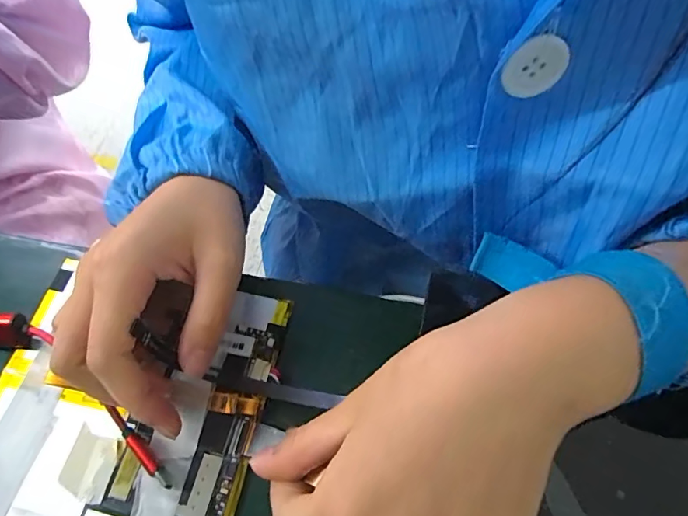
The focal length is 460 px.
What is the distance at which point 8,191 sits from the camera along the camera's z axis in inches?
19.70

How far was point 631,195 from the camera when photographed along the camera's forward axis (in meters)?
0.169

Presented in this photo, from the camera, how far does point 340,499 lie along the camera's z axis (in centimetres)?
12.8

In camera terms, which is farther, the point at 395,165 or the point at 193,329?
the point at 395,165

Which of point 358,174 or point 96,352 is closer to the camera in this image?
point 96,352

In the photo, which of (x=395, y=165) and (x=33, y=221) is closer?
(x=395, y=165)

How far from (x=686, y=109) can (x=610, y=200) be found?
0.034m

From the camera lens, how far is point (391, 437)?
0.133m

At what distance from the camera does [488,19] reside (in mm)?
152

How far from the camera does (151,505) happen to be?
0.565 feet

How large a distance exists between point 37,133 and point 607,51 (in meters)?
0.617

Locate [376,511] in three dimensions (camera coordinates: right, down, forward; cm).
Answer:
(0.9, 7.1, 12.5)

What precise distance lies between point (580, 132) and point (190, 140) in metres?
0.169

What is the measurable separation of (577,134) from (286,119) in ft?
0.378

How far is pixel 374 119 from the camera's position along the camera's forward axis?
0.651 ft

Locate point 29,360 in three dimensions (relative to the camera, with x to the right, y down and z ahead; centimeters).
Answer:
(-15.2, 4.9, 20.6)

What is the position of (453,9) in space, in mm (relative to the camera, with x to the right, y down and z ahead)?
(33, -76, 152)

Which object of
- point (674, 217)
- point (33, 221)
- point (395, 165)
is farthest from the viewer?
point (33, 221)

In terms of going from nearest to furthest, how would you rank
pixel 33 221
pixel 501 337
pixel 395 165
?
pixel 501 337 → pixel 395 165 → pixel 33 221

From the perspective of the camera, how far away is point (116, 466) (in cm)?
18.0

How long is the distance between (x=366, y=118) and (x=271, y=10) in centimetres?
5.4

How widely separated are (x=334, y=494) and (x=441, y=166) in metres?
0.135

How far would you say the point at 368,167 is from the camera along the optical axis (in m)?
0.209
